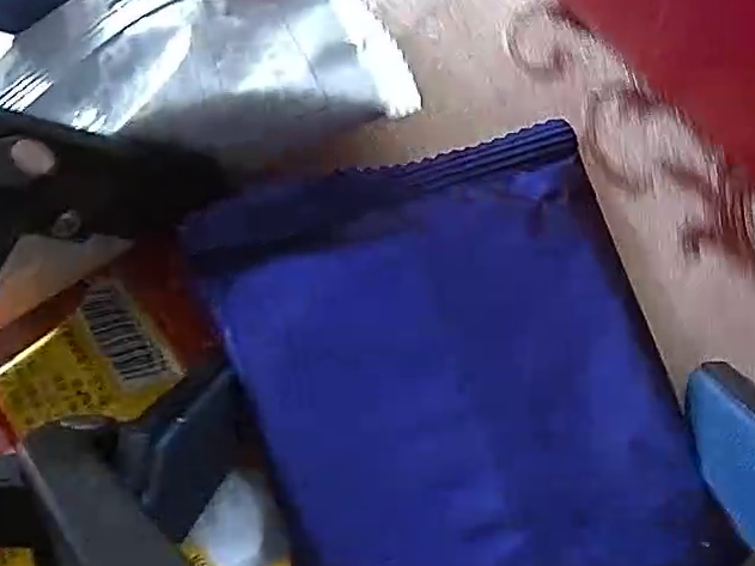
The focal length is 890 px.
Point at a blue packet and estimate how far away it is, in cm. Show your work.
Position in the image: (439, 342)
Opposite edges: (274, 470), (651, 339)
Size in the image = √((651 - 274)² + (470 - 339)²) = 399 px
Physical size ≈ 6.1 cm
Depth = focal length · physical size / size in the image = 890 · 6.1 / 399 = 13.6 cm
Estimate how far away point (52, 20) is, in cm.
16.6
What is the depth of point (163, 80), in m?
0.147
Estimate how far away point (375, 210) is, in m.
0.143
